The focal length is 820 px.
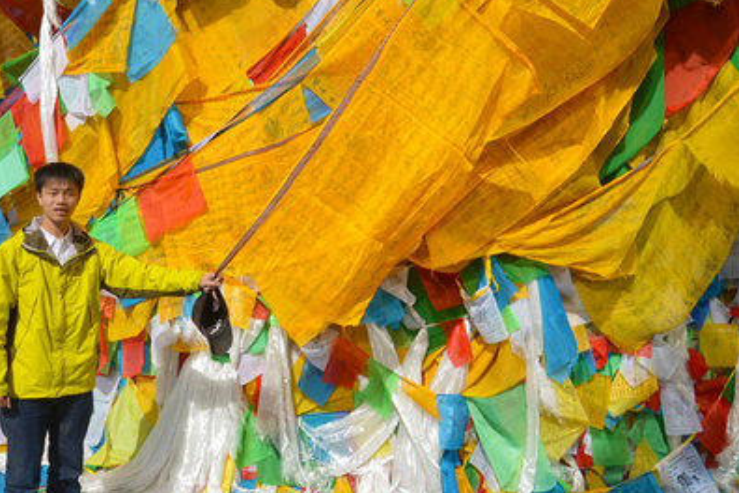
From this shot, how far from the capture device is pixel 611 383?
3970 millimetres

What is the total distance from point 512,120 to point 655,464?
1.77 m

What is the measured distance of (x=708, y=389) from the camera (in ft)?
13.9

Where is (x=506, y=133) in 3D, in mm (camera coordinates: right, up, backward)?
(592, 498, -3630)

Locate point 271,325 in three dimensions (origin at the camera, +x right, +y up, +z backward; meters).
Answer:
(-0.49, -0.39, -4.06)

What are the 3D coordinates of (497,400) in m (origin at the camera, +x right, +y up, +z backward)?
(0.58, -0.70, -3.90)

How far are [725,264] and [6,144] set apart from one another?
4040 millimetres

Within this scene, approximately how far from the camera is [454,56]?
3.48 m

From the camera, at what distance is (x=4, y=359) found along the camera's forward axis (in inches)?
119

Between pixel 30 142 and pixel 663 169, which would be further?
pixel 30 142

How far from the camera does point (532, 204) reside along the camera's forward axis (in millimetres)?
3754

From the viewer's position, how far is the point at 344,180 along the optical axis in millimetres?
3629

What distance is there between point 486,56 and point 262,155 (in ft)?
4.00

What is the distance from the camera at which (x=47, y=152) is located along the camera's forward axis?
453 cm

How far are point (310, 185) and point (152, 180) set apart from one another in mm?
1217

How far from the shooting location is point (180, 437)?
416cm

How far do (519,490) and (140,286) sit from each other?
73.7 inches

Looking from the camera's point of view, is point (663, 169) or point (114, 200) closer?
point (663, 169)

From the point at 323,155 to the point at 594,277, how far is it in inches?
54.0

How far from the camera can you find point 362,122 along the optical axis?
3.57 meters
